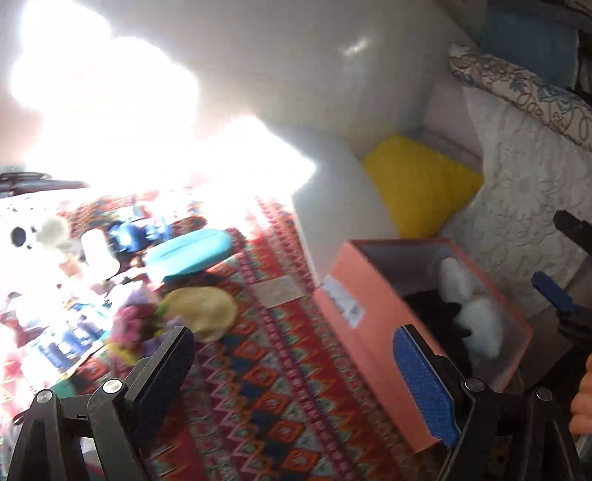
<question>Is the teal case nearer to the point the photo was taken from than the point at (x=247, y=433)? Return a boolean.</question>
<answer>false</answer>
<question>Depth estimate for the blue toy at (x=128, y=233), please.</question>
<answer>29.2 cm</answer>
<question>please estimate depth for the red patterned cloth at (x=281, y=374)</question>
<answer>25.0 cm</answer>
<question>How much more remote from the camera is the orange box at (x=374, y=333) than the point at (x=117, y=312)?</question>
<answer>8.0 cm</answer>
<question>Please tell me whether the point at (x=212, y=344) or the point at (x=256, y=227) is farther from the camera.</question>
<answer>the point at (x=256, y=227)</answer>
